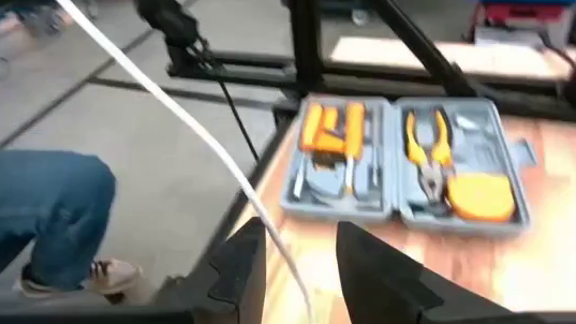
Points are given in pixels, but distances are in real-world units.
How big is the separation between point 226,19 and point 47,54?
1.414 metres

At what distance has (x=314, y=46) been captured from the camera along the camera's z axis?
0.502 meters

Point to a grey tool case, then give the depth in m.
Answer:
(409, 162), 0.411 m

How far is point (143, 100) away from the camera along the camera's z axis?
197.5 centimetres

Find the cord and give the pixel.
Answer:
(196, 127)

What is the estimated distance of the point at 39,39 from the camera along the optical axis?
2807 mm

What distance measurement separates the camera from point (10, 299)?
0.741 metres

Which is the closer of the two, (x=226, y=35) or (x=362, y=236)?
(x=362, y=236)

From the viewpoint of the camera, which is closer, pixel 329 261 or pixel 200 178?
pixel 329 261

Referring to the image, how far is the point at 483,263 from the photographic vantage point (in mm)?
335

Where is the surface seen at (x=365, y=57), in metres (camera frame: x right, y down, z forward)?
(0.129, -0.176, 0.598)

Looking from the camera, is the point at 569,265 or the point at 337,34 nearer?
the point at 569,265

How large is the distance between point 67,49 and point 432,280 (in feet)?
10.432

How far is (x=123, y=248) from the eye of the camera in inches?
50.26

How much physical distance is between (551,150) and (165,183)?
136.8 cm

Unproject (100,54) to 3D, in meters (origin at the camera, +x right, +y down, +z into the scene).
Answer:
(-1.370, -0.785, 2.475)

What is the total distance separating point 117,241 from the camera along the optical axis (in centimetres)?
130.3

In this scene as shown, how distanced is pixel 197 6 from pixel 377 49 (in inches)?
102.54

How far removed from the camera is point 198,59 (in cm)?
62.2
